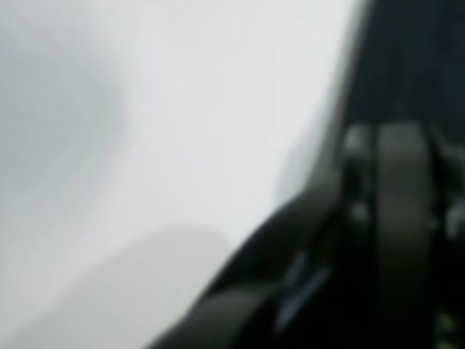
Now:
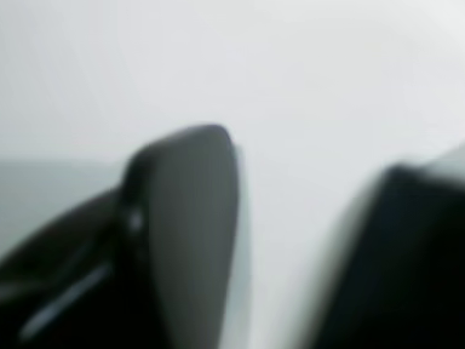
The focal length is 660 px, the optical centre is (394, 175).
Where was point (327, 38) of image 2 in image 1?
out of view
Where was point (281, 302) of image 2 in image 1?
out of view
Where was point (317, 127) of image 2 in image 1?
out of view
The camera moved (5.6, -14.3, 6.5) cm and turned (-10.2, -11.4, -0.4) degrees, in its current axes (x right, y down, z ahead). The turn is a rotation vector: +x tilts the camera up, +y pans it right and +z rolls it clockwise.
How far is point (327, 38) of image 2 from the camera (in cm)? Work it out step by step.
In image 1: out of view, so can't triangulate
Depth ≈ 12.2 cm
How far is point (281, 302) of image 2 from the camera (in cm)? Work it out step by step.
In image 1: out of view, so can't triangulate
Depth ≈ 11.8 cm
